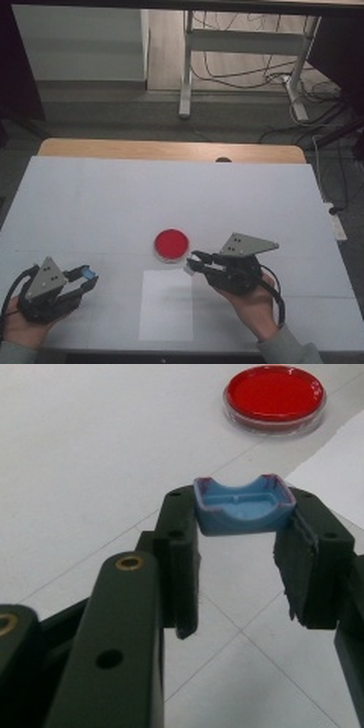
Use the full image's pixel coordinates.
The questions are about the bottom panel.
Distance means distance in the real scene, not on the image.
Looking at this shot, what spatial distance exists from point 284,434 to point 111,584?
0.213m

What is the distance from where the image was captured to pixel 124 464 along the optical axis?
241 mm

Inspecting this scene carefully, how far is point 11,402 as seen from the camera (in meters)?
0.308

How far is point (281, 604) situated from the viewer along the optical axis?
0.538 feet

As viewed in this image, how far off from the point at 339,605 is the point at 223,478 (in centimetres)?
15.2

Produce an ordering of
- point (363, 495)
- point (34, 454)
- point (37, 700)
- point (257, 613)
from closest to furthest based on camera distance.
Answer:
point (37, 700)
point (257, 613)
point (363, 495)
point (34, 454)

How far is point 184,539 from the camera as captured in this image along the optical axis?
3.33 inches

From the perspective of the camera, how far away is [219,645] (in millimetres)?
156

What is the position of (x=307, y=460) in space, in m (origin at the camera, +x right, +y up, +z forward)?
(0.088, 0.060, 0.222)

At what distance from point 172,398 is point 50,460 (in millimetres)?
114

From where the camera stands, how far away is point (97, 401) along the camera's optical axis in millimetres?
295

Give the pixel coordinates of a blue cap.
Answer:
[243,504]

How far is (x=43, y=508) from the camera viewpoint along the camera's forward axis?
0.735 feet

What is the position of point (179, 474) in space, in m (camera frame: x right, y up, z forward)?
(-0.001, 0.050, 0.229)

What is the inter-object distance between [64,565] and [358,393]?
0.265 m

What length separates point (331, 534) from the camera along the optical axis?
82 millimetres

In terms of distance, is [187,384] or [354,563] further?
[187,384]
